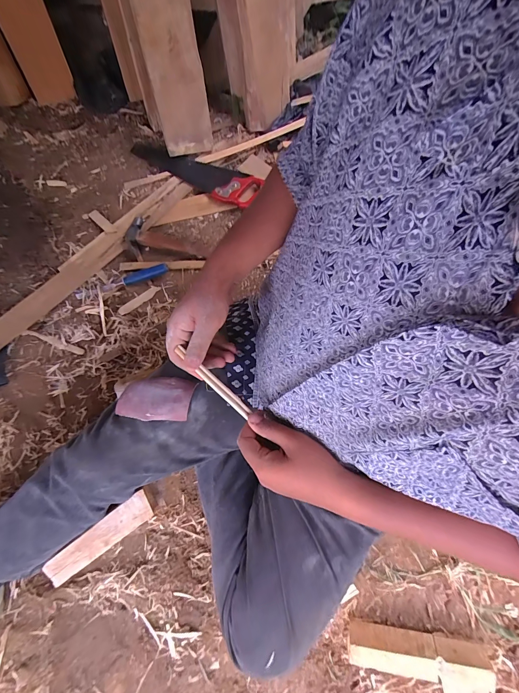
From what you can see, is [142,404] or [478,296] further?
[142,404]

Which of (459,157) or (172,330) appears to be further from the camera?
(172,330)

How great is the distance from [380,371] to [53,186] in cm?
98.9

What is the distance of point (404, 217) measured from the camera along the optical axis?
0.187m

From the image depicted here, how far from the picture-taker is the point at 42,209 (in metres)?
0.811

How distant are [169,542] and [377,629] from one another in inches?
16.54

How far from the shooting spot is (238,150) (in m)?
0.844

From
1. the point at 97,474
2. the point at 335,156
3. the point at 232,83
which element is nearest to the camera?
the point at 335,156

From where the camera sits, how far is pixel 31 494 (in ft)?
1.565

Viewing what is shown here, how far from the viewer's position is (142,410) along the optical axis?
434 millimetres

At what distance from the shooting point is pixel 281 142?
859 millimetres

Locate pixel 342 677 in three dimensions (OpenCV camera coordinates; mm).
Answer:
(158, 631, 585)

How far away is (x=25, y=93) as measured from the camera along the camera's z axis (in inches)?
34.25

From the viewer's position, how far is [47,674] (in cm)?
60.6

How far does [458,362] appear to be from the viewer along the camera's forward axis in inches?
7.45

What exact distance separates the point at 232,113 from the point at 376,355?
0.993 metres

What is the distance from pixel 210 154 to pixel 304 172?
60.7cm

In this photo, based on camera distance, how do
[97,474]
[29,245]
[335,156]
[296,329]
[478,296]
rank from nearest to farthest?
[478,296] → [335,156] → [296,329] → [97,474] → [29,245]

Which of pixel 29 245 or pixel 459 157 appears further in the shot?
pixel 29 245

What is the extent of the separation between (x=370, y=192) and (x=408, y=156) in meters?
0.027

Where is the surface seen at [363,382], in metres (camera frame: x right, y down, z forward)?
(0.085, 0.030, 0.250)

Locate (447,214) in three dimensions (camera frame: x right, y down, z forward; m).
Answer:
(0.106, -0.074, 0.172)

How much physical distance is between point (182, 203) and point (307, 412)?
70.6 cm
